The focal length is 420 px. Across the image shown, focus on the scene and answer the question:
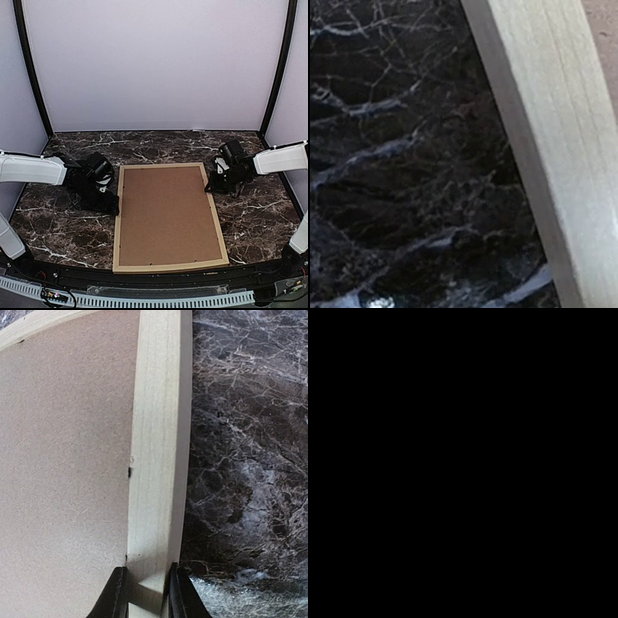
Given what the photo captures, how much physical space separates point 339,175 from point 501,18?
55 mm

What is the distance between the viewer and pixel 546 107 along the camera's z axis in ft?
0.257

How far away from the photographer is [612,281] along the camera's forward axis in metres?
0.091

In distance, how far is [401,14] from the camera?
95mm

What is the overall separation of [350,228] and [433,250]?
22mm

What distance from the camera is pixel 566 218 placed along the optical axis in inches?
3.32

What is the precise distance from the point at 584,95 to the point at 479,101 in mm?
30

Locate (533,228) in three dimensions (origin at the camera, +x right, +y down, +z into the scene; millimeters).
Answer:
(19, 20, 111)

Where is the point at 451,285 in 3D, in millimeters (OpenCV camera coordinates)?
(-4, 36, 111)

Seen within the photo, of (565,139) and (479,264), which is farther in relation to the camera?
(479,264)

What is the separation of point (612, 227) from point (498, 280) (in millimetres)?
39

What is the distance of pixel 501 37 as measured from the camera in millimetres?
74

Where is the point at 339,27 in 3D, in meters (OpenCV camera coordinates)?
(-0.030, -0.030, 0.093)

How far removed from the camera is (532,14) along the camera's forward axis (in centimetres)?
7.4

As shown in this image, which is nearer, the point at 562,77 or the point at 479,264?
the point at 562,77

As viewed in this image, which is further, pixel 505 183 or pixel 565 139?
pixel 505 183

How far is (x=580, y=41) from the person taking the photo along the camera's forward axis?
78mm

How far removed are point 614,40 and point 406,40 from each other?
53 millimetres

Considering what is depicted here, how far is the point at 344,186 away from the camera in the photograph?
3.97 inches

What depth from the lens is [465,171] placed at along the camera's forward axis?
105 millimetres

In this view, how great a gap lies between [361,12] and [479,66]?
1.24 inches
